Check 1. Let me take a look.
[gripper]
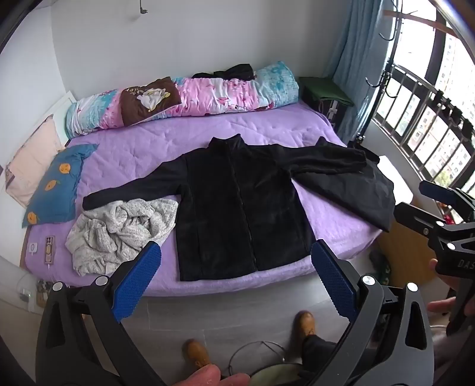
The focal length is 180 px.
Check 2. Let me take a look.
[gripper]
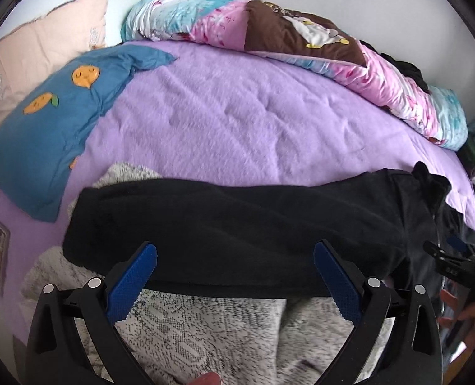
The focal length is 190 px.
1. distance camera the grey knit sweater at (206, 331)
12 centimetres.
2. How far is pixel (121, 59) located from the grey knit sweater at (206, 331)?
65 centimetres.
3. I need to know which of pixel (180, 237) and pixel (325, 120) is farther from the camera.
Pixel (325, 120).
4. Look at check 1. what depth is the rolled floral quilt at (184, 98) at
109 centimetres.
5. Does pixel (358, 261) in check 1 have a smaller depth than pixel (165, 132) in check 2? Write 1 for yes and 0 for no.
0
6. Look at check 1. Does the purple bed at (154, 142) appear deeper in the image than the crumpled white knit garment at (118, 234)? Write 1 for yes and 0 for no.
1
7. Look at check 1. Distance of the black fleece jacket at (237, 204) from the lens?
76 centimetres.
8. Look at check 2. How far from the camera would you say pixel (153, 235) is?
16 centimetres.
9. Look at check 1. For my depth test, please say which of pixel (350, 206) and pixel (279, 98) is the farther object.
Pixel (279, 98).
